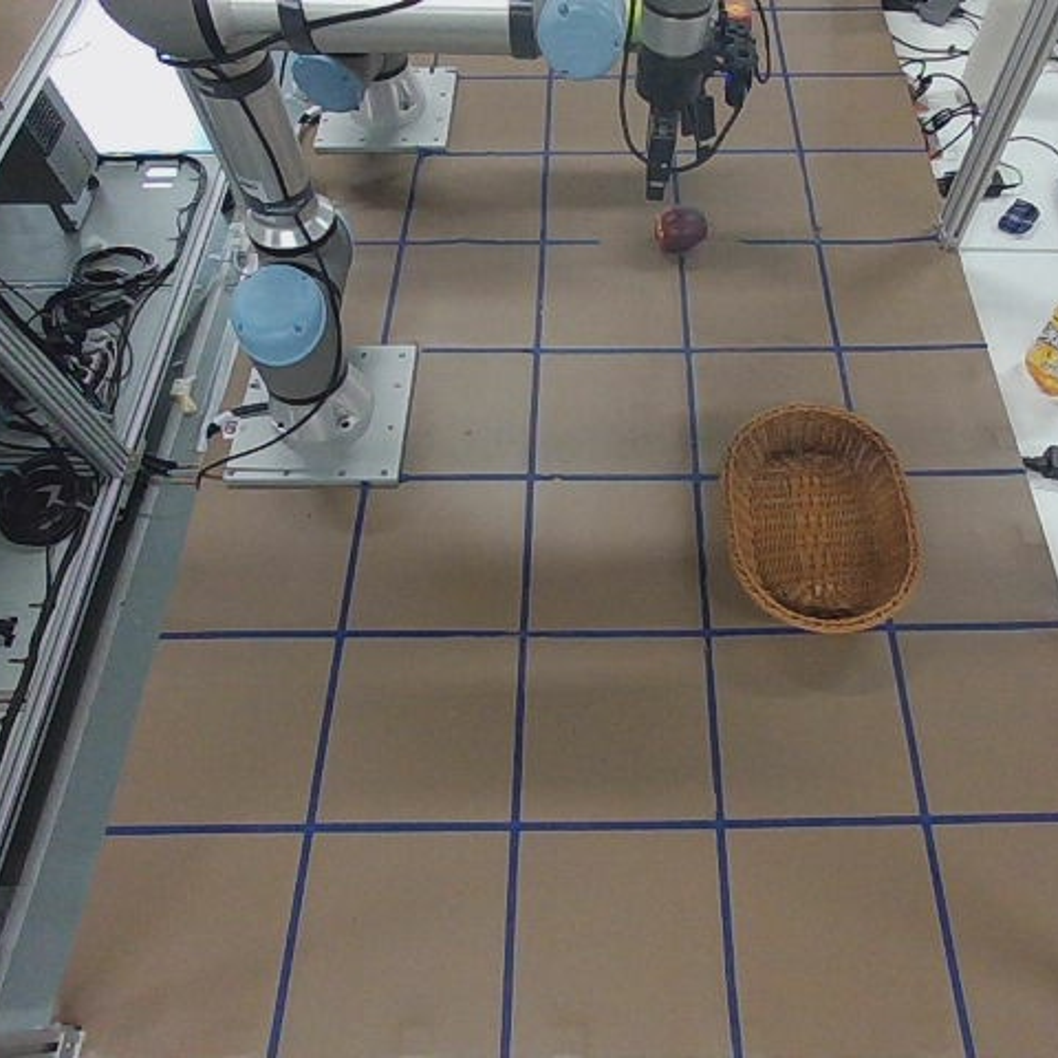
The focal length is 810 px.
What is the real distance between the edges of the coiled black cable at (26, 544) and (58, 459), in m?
0.212
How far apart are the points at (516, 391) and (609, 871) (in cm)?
70.1
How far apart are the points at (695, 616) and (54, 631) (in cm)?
150.1
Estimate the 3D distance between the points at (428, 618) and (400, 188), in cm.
85.6
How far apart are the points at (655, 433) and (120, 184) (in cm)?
218.2
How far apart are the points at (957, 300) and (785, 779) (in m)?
0.851
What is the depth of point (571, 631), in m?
1.068
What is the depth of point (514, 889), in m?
0.913
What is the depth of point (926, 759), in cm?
97.8
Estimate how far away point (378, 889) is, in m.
0.916
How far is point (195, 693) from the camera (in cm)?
102.8
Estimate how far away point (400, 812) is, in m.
0.954
